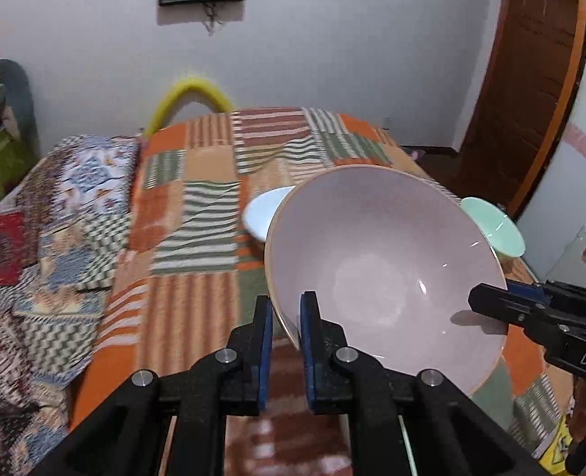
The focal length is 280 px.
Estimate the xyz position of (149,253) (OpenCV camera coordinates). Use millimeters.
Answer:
(-217, 24, 379)

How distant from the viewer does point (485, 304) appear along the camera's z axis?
0.445 ft

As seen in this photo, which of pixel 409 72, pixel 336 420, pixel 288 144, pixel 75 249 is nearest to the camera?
pixel 336 420

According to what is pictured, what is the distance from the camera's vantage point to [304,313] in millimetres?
104

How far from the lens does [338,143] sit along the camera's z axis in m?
0.660

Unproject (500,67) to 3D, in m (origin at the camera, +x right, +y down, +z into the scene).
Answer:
(1.606, -1.293, 1.353)

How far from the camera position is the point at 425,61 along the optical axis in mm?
1446

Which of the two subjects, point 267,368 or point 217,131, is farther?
point 217,131

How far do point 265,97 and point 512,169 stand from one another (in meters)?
1.816

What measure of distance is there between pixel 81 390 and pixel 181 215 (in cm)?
35.3

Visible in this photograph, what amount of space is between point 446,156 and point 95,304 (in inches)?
99.44

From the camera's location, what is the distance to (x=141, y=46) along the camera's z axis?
92.2 cm

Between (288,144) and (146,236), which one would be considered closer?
(146,236)

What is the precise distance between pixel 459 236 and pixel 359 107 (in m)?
1.664

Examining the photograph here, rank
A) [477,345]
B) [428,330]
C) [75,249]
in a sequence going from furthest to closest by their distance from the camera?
1. [75,249]
2. [428,330]
3. [477,345]

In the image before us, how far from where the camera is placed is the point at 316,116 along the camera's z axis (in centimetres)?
72.1

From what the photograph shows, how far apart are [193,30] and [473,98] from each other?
2115 mm

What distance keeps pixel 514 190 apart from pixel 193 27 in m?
2.287

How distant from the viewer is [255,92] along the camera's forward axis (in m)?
1.317

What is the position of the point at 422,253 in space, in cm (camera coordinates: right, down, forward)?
(9.6, 1.2, 19.0)

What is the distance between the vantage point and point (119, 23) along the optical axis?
2.575 feet

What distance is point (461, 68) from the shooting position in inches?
60.77

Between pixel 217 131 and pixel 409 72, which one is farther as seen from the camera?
pixel 409 72
